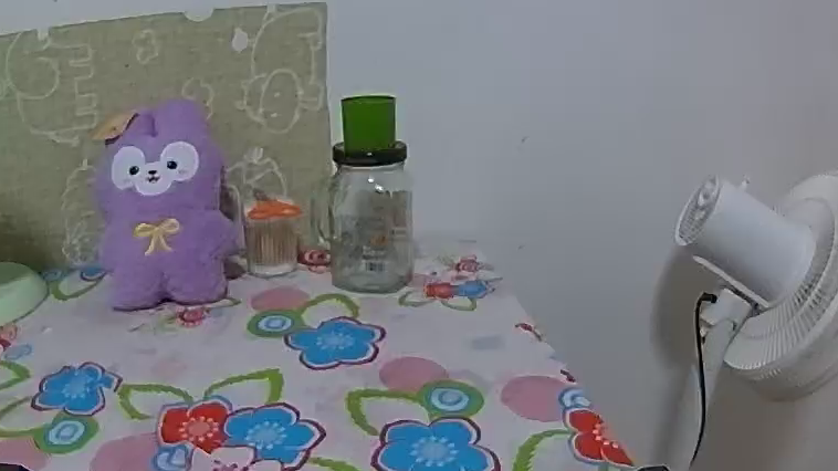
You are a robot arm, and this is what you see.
Operator: If this image were projected onto a see-through screen, is the purple plush toy at pixel [158, 206] on the left or right for viewers behind the screen?
Robot: right
Operator: If the purple plush toy at pixel [158, 206] is handed over to where the white floor fan at pixel [800, 284] sits, which way does it travel in the image, left or right?
Robot: right
Operator: From the camera's view, would pushing the small toothpick jar at pixel [270, 238] on its right side make it slide toward the white floor fan at pixel [800, 284]?
Robot: no
